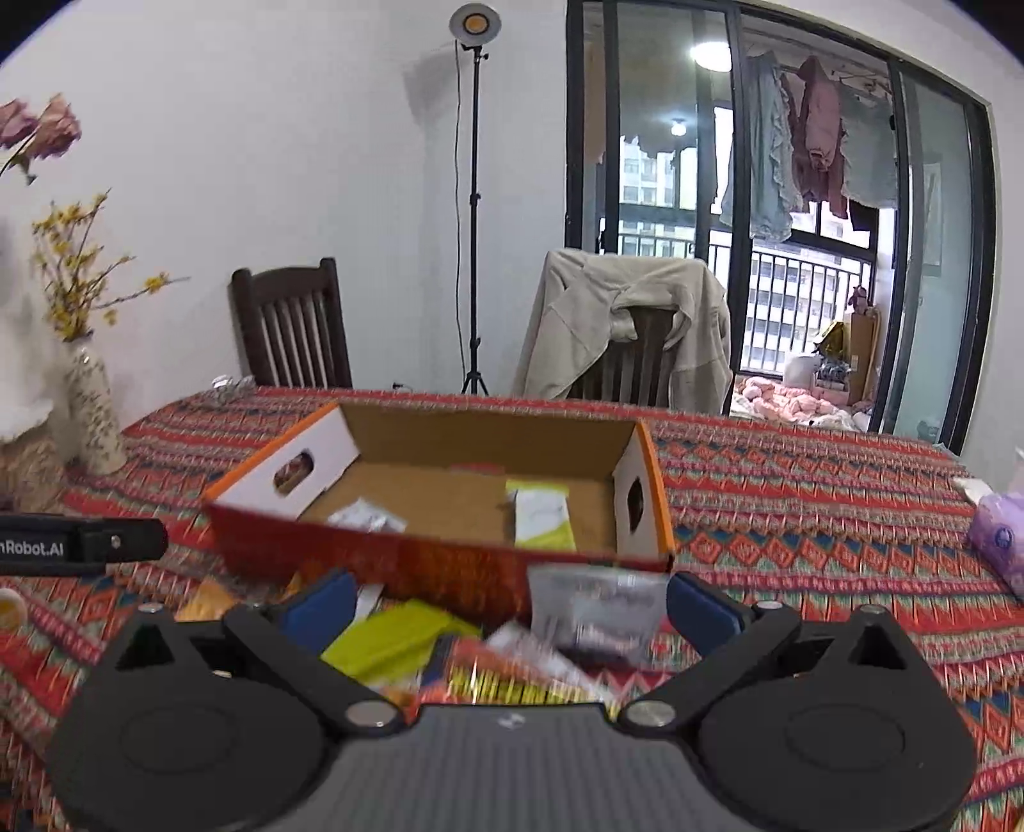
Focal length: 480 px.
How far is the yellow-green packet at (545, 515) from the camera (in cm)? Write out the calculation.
Physical span ≈ 4.5 cm
Opposite edges: (513, 520), (569, 512)
Apparent span = √((569 − 513)² + (520 − 512)²) = 57 px
Distance from the camera = focal length × physical span / apparent span = 480 × 4.5 / 57 = 37.9 cm
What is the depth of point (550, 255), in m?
1.149
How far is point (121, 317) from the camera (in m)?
0.565
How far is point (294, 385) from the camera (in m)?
1.050
